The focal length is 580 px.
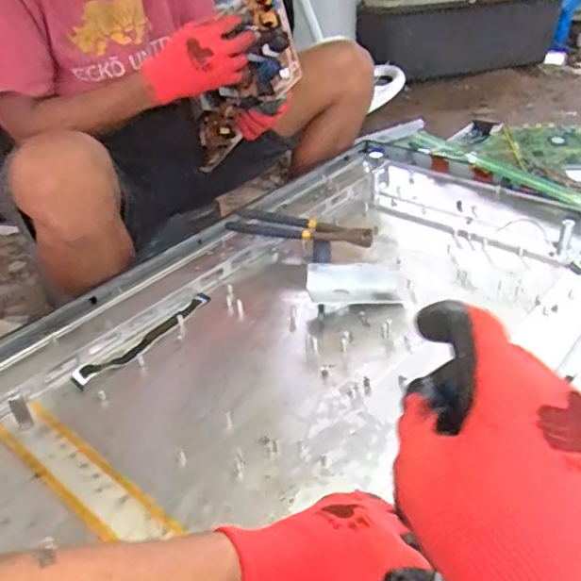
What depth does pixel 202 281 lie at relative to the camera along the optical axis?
0.814 meters

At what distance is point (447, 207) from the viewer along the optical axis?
0.959 m

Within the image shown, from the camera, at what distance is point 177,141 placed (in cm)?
111.4

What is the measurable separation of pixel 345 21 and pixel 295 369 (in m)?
2.247

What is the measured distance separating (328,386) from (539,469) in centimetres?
45.0

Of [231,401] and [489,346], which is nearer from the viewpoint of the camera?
[489,346]

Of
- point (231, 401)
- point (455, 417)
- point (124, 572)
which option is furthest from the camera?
point (231, 401)

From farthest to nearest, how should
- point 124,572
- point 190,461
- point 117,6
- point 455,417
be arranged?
1. point 117,6
2. point 190,461
3. point 124,572
4. point 455,417

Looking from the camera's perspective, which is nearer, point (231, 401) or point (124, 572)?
point (124, 572)

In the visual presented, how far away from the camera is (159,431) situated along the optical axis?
61.7 cm

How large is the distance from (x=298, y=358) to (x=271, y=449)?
0.141 meters

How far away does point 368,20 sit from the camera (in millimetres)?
2327

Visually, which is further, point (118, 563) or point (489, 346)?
point (118, 563)

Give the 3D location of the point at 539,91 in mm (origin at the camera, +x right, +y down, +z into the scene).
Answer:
(961, -772, 2258)

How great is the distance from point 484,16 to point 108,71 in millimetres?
1701

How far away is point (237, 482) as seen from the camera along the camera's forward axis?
54.8 centimetres

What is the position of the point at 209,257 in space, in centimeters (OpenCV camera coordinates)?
(-12.2, -5.1, 88.3)

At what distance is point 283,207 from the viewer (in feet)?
3.317

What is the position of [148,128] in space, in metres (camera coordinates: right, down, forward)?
(-0.260, -0.297, 1.071)

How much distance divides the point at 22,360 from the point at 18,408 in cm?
12.7

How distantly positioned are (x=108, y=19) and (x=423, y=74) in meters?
1.580

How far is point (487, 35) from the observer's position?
2249 mm

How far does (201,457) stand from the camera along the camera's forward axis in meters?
0.580
